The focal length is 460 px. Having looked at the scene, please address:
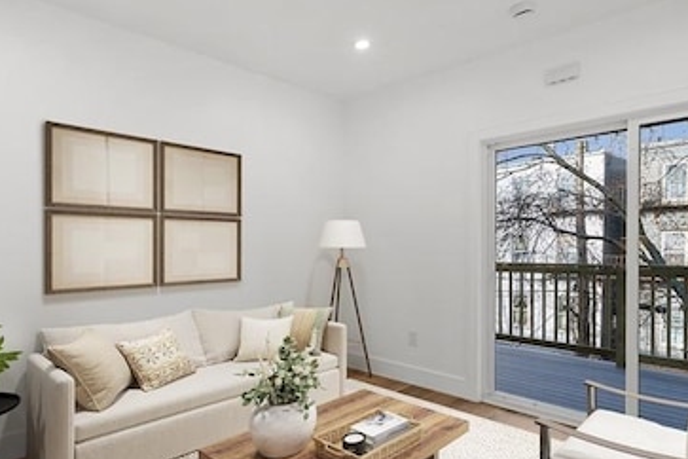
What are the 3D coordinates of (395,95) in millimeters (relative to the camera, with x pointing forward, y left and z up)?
(4487, -401, 1217)

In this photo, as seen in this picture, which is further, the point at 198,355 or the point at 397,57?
the point at 397,57

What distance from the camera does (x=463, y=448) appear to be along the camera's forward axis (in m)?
2.90

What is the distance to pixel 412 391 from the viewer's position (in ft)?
13.2

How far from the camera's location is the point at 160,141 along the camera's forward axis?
3.23m

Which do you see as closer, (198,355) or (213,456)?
(213,456)

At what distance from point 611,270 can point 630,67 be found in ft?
4.47

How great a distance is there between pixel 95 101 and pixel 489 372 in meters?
3.66

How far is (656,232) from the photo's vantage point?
339 centimetres

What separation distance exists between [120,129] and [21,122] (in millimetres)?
631

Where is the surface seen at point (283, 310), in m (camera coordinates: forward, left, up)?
(3.76, 0.55, -0.69)

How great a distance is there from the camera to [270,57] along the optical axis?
12.3 feet

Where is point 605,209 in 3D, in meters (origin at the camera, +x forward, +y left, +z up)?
(3.63, -1.78, 0.11)

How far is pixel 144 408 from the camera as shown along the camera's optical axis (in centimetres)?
230

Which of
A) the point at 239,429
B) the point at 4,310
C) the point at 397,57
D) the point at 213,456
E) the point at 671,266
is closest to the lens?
the point at 213,456

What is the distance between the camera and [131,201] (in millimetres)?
3030

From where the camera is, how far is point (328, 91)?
184 inches

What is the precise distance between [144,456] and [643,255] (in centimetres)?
340

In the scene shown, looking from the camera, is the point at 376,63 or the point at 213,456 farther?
the point at 376,63

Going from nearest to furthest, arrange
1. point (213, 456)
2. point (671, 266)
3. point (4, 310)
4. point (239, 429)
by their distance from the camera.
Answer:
point (213, 456) → point (4, 310) → point (239, 429) → point (671, 266)

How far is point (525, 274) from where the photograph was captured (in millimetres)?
4109

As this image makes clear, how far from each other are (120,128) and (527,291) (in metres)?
3.53

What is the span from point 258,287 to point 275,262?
0.98 feet
